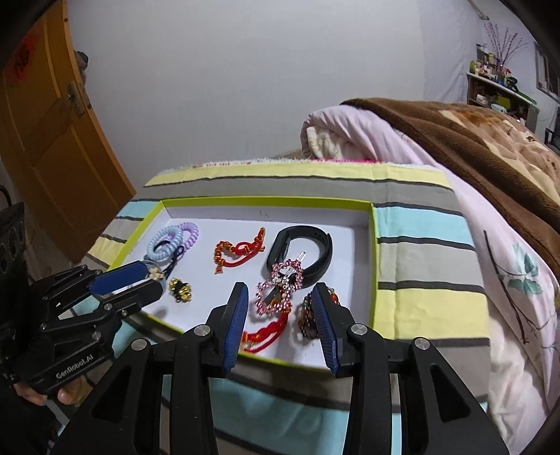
Operator: Straight-line distance, the striped cloth @ (420, 259) to pixel (277, 340)?
Robot: 0.147 m
Operator: Quick one: depth of pixel (277, 340)?
Robot: 0.153 m
Operator: Okay, the striped cloth @ (420, 259) versus pixel (359, 177): which one's closer to the camera?
Robot: the striped cloth @ (420, 259)
Operator: Nearer to camera: pixel (443, 144), or pixel (221, 353)?
Robot: pixel (221, 353)
